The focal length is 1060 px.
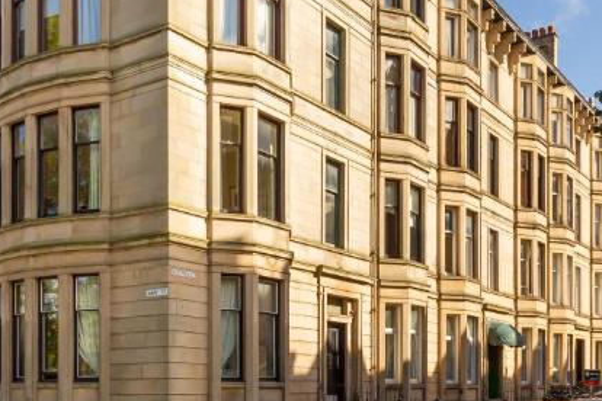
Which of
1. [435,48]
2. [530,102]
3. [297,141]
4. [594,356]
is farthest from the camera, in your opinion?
[594,356]

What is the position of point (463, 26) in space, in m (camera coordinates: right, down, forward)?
(5.47, -5.96, 37.17)

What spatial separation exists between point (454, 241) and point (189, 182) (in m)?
15.6

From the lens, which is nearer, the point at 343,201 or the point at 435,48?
the point at 343,201

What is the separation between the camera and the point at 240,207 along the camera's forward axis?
23214 millimetres

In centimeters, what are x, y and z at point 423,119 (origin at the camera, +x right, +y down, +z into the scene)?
(378, -255, 3401)

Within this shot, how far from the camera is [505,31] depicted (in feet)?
140

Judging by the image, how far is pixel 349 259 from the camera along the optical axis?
28.9 meters

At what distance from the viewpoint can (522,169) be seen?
45214mm

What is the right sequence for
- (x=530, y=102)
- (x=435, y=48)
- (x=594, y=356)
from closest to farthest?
(x=435, y=48) → (x=530, y=102) → (x=594, y=356)

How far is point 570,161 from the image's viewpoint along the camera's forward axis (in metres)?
51.2

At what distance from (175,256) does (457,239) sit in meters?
16.4

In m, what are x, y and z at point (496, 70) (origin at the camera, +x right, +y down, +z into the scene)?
(7.48, -5.08, 42.42)

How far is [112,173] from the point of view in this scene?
2217 centimetres

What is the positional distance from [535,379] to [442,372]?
38.8 ft

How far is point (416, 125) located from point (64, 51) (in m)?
13.9

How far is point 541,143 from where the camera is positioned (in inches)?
1827

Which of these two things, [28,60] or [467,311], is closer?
[28,60]

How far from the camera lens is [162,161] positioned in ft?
70.0

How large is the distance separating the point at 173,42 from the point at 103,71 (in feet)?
6.02

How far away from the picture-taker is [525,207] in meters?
44.9

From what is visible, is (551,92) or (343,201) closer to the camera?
(343,201)

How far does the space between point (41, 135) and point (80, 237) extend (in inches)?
106
